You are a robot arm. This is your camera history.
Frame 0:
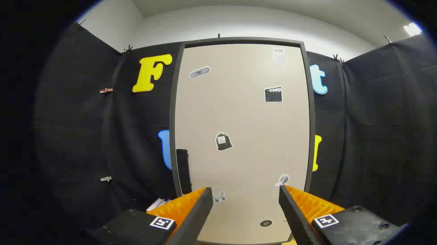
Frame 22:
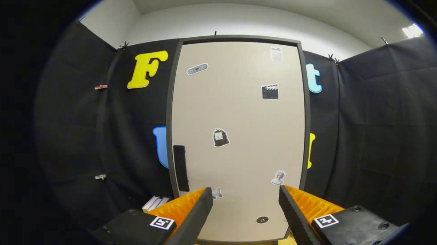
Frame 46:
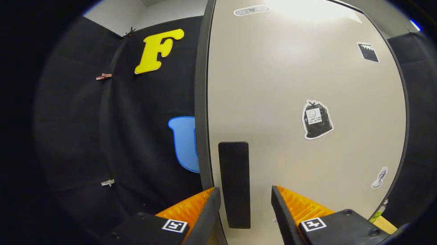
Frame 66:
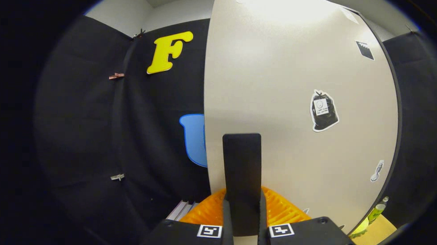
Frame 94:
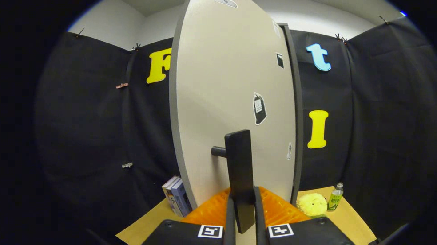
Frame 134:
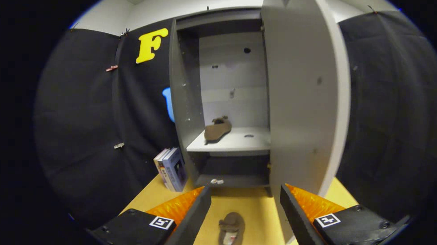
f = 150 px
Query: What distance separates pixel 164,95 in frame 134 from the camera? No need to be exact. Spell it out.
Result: eighty-nine centimetres
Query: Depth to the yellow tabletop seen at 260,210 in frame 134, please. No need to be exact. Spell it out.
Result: forty-nine centimetres
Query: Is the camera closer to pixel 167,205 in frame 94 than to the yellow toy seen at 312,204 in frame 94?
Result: no
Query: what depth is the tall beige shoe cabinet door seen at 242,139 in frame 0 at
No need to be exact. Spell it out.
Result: thirty-six centimetres
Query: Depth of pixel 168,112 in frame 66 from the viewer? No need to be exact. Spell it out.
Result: sixty-nine centimetres
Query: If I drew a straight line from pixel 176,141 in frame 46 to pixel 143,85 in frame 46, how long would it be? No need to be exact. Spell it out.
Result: thirty-seven centimetres
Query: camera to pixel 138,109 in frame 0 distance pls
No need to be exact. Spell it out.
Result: eighty-four centimetres
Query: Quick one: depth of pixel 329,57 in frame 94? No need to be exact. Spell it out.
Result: seventy-nine centimetres
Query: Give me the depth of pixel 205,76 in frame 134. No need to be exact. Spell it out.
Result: seventy-three centimetres
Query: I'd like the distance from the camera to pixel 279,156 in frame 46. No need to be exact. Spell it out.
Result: seventeen centimetres
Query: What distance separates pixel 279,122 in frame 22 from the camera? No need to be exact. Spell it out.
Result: thirty-eight centimetres
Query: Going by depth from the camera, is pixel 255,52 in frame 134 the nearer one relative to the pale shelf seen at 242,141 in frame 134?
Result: no
